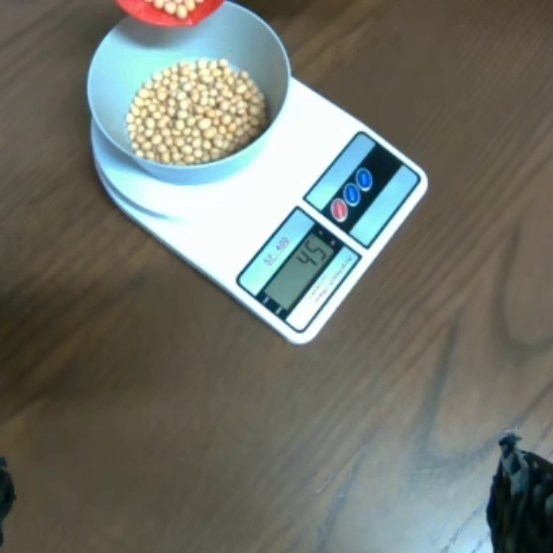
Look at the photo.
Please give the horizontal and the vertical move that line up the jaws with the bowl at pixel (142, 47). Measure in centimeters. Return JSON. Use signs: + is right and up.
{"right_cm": -7.0, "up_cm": 6.5}

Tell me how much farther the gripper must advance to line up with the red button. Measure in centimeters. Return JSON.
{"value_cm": 27.1}

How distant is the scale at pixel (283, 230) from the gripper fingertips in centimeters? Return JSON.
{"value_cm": 26.4}

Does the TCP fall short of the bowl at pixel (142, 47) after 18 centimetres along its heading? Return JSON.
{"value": true}

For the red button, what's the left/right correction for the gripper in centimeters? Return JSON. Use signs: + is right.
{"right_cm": 5.9}

